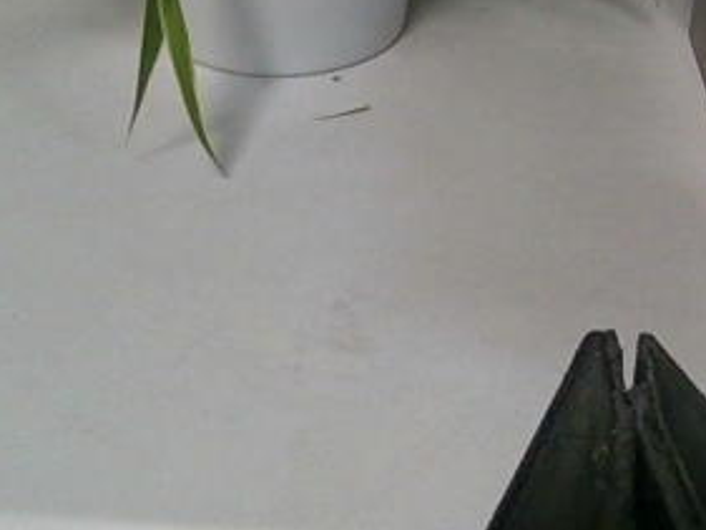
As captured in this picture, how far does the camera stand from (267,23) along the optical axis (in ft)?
1.704

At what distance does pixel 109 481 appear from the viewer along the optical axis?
0.345 meters

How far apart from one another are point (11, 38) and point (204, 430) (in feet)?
1.076

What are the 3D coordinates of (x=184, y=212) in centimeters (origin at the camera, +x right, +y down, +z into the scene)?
(-7.2, -2.4, 45.6)

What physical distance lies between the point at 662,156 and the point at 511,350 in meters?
0.160

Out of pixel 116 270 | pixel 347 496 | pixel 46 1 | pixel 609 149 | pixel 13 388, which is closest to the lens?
pixel 347 496

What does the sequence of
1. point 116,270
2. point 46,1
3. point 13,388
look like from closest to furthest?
point 13,388 → point 116,270 → point 46,1

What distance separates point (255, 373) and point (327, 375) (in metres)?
0.026

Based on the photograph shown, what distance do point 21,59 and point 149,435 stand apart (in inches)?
11.56

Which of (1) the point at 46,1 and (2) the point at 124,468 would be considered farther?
(1) the point at 46,1

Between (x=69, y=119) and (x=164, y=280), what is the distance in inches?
5.57

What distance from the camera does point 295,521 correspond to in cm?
32.6

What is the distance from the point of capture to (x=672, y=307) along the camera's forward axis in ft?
1.278

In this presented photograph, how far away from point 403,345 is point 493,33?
0.266 metres

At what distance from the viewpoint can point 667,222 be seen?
43.3 cm

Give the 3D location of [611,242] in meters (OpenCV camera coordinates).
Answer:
(0.112, -0.010, 0.426)

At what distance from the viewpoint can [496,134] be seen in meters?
0.498

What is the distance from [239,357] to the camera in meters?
0.385

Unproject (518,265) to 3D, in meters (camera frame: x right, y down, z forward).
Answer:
(0.070, 0.000, 0.417)

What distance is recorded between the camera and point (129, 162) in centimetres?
48.7

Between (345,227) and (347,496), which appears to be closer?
(347,496)

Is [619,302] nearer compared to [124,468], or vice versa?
[124,468]

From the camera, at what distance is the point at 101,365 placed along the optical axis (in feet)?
1.267
